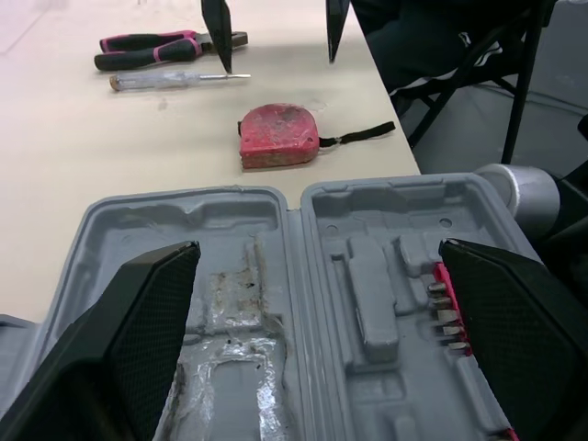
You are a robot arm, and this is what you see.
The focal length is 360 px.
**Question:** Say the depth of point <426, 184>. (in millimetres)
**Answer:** 216 mm.

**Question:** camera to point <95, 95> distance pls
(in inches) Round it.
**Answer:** 14 in.

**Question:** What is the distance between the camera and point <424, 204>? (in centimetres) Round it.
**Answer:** 22 cm.

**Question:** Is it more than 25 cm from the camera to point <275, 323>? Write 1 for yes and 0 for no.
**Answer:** 0

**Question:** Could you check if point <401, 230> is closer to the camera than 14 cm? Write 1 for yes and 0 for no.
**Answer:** 0

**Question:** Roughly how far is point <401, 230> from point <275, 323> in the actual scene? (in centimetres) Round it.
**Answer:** 9 cm.

